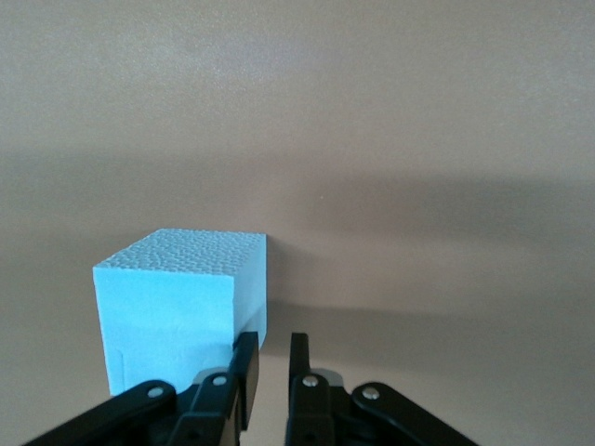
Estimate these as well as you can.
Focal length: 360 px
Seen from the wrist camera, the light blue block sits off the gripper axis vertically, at 3 cm up.
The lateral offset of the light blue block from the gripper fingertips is 4 cm left.
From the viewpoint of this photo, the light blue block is 14 cm away.
